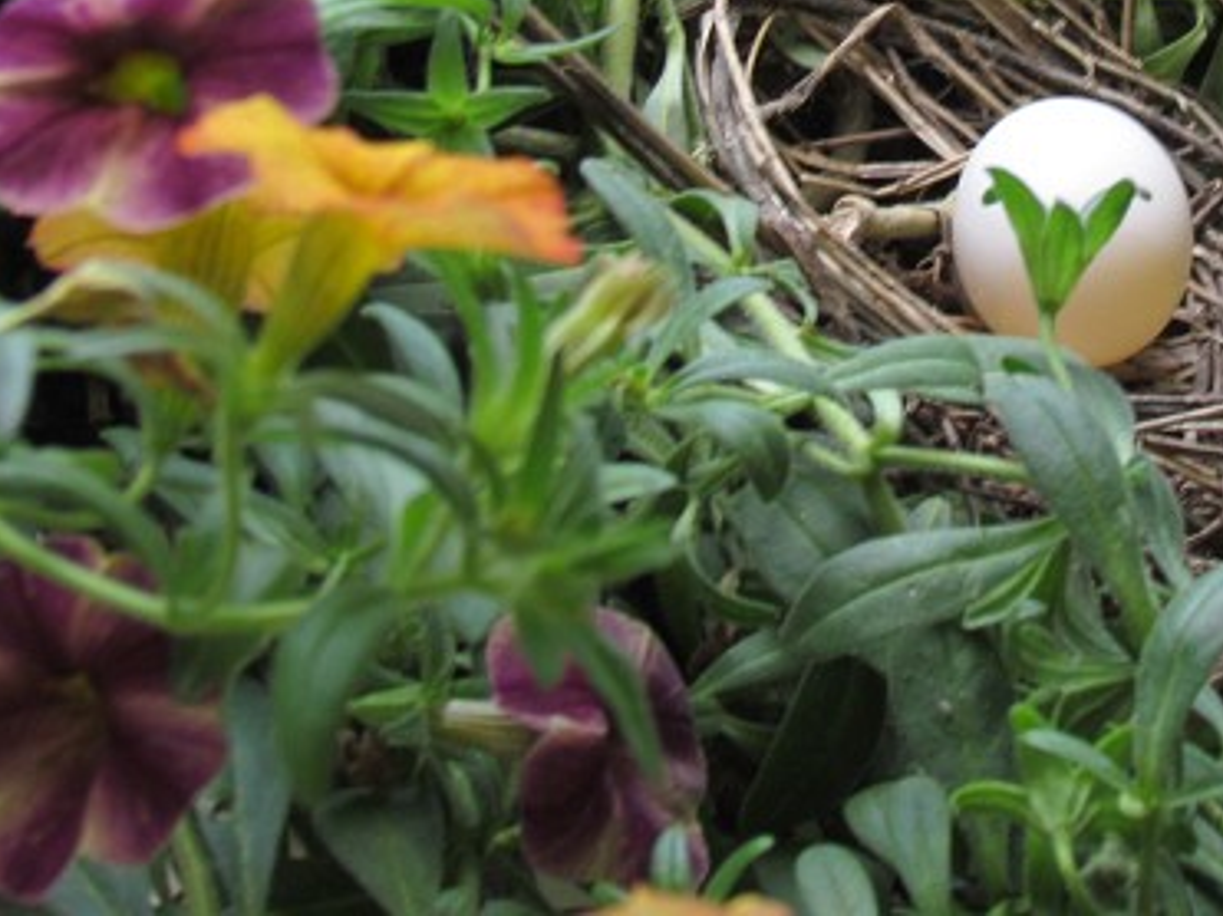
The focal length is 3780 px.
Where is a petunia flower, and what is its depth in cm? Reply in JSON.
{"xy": [370, 209], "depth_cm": 26.1}
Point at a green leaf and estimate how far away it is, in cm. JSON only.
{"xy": [904, 584], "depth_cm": 33.4}
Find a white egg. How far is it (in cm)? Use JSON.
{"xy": [1076, 176], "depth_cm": 41.4}
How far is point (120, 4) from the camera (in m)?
0.28
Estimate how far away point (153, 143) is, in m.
0.28
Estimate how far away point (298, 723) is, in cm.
27.4
